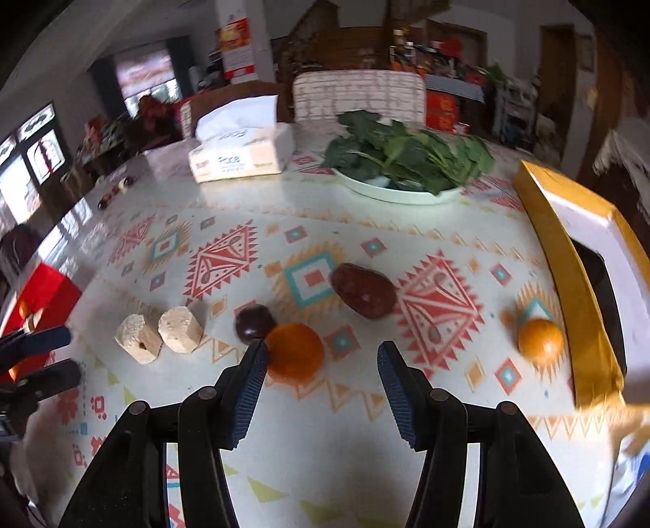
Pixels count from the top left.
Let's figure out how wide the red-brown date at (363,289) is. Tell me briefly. Approximately 2.8 cm.
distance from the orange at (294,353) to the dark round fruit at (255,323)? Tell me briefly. It comes to 3.6 cm.
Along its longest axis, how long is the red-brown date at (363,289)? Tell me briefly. I'd guess 4.8 cm.
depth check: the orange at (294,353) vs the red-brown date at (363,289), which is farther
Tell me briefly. The red-brown date lies farther out.
